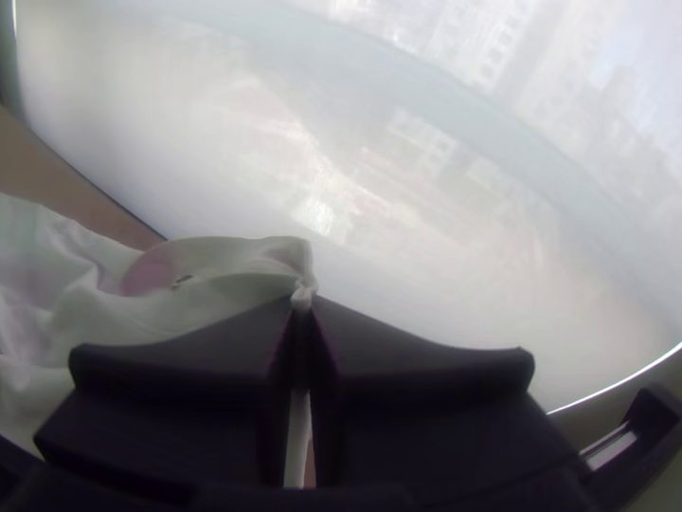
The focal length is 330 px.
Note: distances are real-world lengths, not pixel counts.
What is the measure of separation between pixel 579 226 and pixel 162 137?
0.727 m

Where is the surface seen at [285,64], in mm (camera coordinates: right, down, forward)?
(-69, -252, 372)

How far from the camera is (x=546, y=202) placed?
388 millimetres

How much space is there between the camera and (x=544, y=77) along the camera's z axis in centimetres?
29.7

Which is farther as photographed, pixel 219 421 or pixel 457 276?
pixel 457 276

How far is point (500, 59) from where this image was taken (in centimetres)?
30.3

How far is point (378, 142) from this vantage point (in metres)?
0.412

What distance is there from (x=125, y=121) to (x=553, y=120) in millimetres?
752

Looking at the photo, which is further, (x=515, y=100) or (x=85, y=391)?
(x=515, y=100)

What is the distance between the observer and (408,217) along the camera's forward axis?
469 millimetres

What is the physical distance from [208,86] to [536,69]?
46.5 centimetres

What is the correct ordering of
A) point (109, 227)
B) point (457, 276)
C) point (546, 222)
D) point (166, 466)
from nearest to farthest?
point (166, 466), point (109, 227), point (546, 222), point (457, 276)

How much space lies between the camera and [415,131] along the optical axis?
388 millimetres

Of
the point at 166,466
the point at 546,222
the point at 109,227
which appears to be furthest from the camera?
the point at 546,222

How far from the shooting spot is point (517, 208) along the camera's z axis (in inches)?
15.99

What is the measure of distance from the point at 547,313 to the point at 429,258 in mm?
246

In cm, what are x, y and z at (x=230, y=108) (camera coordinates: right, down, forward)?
(-16.5, -22.2, 43.6)

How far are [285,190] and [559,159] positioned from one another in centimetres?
41.7

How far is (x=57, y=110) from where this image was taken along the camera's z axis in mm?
563

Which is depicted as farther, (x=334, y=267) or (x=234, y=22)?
(x=334, y=267)

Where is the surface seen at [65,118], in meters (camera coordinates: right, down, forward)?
(-0.722, -0.346, 0.570)

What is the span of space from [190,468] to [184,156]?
0.609 metres

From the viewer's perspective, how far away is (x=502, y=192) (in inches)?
15.81
